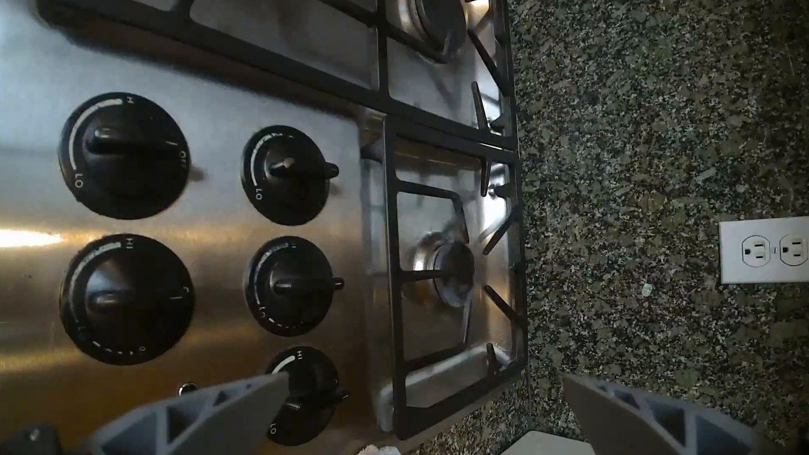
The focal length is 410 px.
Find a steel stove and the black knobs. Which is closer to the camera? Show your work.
Steel stove: at (22, 205), depth ~ 16.2 cm
Black knobs: at (126, 153), depth ~ 19.5 cm
Comparison: 16.2 < 19.5
Closer: steel stove
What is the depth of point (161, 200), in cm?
21.5
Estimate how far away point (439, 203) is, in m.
0.402
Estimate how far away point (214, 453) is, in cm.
7.9
